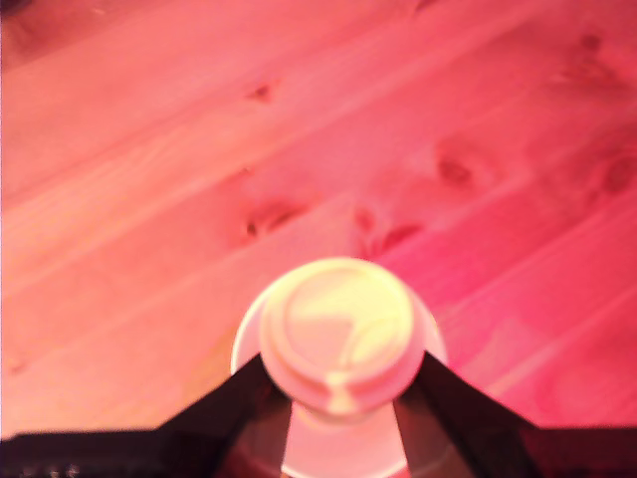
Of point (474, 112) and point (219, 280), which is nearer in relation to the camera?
point (219, 280)

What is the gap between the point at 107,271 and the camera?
0.266m

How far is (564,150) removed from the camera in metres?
0.299

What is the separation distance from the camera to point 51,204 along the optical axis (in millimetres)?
277

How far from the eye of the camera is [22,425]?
0.784 feet

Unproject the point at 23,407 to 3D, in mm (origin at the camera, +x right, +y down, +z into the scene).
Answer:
(-160, 89, 241)

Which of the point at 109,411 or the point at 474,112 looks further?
the point at 474,112

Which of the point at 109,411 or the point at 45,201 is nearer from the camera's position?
the point at 109,411

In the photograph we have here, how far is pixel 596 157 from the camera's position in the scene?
0.979 feet

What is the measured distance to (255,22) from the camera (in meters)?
0.324

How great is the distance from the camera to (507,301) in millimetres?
268

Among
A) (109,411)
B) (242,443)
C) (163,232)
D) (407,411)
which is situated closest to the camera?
(242,443)

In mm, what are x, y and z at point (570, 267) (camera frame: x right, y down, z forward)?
(152, 15, 275)

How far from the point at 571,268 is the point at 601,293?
2.2 cm

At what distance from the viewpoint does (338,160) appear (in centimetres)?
29.3

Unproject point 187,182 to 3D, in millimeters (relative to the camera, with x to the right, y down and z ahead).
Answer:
(-85, -38, 284)

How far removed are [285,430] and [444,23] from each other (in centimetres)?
31.6

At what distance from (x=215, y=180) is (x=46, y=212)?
0.338 ft

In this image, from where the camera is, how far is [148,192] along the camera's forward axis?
281 millimetres

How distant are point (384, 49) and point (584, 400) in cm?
25.7

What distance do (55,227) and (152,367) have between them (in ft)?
0.347

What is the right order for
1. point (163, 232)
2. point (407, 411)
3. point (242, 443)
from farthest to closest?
point (163, 232)
point (407, 411)
point (242, 443)

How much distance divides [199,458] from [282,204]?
0.227 m
